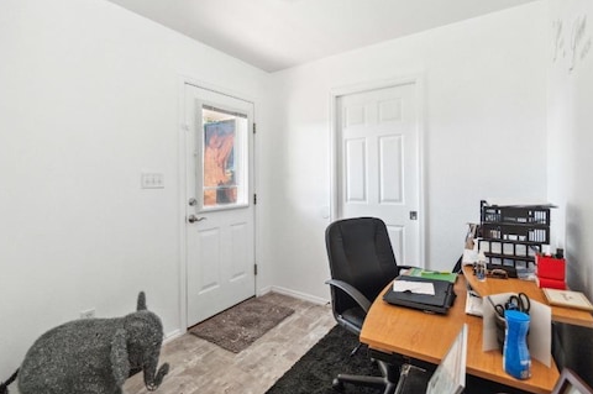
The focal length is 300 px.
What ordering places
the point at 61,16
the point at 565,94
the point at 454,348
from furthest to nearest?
the point at 61,16, the point at 565,94, the point at 454,348

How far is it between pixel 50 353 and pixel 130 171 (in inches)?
46.9

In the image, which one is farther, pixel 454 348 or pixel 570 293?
pixel 570 293

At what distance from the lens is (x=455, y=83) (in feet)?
7.64

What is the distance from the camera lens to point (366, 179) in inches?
112

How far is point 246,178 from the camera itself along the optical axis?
317 cm

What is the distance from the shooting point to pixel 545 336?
2.94 ft

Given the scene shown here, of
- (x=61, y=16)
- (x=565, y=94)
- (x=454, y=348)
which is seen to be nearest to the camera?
(x=454, y=348)

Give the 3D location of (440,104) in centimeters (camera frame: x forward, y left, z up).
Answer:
(240, -121, 78)

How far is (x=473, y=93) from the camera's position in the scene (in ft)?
7.41

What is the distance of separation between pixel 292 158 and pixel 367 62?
124cm

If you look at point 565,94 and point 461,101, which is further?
point 461,101

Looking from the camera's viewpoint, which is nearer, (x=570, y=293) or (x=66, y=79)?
(x=570, y=293)

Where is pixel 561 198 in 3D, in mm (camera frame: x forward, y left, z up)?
(1571, -1441, -1)

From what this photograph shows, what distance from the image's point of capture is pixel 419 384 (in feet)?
2.99

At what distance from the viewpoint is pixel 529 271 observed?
1.44 m

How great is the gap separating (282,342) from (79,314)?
1420 mm

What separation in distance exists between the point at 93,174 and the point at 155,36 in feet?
3.90

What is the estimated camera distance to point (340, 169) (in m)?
2.98

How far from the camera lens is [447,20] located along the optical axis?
2257 mm

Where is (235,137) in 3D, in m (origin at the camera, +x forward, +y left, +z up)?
(3.05, 0.63, 0.63)

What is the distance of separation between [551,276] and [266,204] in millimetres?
2623

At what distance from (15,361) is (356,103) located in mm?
3058
